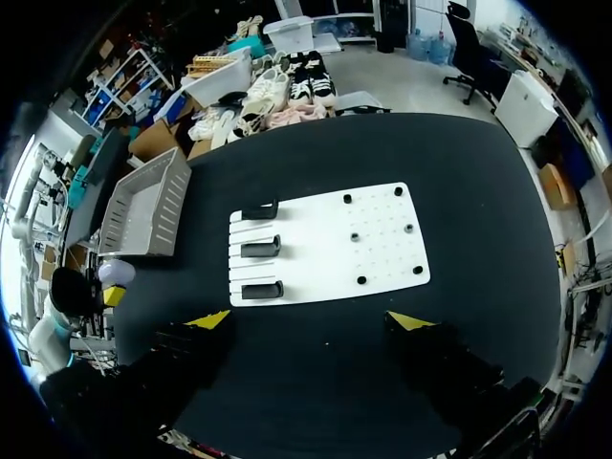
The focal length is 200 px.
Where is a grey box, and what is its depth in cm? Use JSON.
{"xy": [143, 201], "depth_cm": 44.1}
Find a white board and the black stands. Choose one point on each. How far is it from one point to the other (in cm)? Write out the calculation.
White board: pixel (330, 245), depth ≈ 28.6 cm
Black stands: pixel (261, 249), depth ≈ 27.9 cm
Gap across the image ≈ 9.8 cm
Depth gap = 28.6 - 27.9 = 0.7 cm
Straight-line distance = √(gap across the image² + depth gap²) = √(9.8² + 0.7²) = 9.8 cm
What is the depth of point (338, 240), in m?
0.285
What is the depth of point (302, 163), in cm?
34.5
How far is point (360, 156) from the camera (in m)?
0.325
